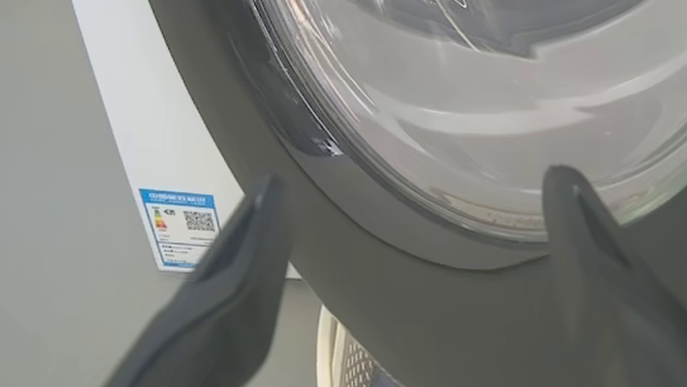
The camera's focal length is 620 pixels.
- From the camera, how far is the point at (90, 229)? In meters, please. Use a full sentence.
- The point at (90, 229) lies at roughly 0.712 m from the camera.
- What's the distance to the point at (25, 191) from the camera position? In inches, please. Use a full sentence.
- The z-distance from the camera to the point at (25, 191) is 29.7 in.
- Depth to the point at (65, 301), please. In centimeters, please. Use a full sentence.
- The distance between the lens and the point at (65, 301) is 65.1 cm.
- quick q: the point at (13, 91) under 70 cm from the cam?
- no
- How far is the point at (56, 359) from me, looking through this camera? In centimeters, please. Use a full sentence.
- Relative to the camera, the point at (56, 359) sits at a depth of 61.1 cm.
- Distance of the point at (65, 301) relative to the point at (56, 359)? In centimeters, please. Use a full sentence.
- The point at (56, 359) and the point at (65, 301) are 6.0 cm apart.
